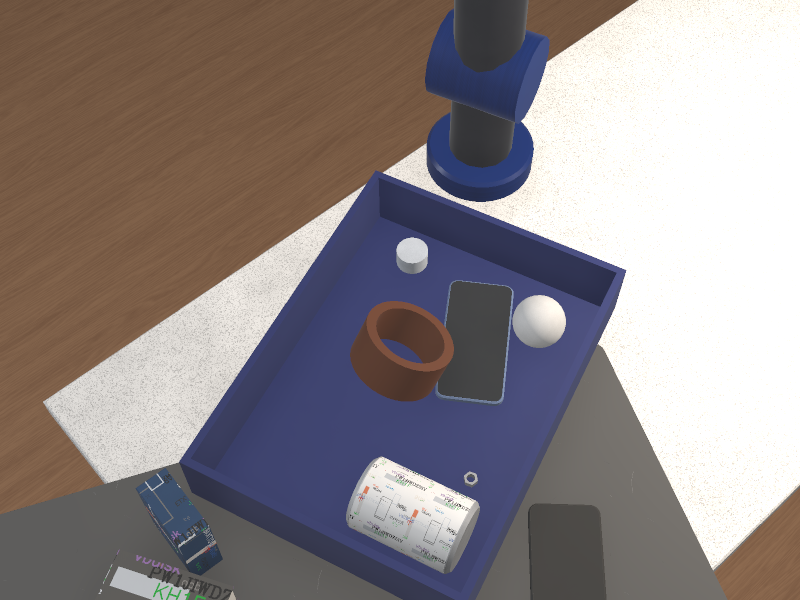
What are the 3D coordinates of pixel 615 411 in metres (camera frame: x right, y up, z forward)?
(0.227, -0.117, 1.135)

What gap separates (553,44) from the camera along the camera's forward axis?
9.044ft

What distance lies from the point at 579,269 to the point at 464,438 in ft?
0.732

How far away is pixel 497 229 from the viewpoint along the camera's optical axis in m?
1.180

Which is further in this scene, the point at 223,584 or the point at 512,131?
the point at 512,131

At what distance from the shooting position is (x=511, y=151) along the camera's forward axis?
1282 mm

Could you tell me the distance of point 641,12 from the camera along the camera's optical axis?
1.460m

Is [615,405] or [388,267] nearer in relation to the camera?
[615,405]

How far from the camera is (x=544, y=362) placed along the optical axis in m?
1.163

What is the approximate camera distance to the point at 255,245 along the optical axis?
2.418 m

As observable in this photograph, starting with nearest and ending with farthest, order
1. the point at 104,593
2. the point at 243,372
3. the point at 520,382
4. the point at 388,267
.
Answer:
the point at 104,593, the point at 243,372, the point at 520,382, the point at 388,267

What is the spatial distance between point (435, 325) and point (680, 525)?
317 mm

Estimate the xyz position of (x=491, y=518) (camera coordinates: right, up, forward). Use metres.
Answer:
(0.091, -0.216, 1.068)

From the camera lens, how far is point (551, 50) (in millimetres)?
2745

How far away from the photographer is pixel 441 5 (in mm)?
2835

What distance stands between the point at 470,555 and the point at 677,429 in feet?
0.850

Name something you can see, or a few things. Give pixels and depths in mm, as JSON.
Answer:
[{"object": "can", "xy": [412, 514], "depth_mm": 995}, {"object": "cap", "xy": [412, 255], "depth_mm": 1214}]

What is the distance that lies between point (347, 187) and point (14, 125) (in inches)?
32.83
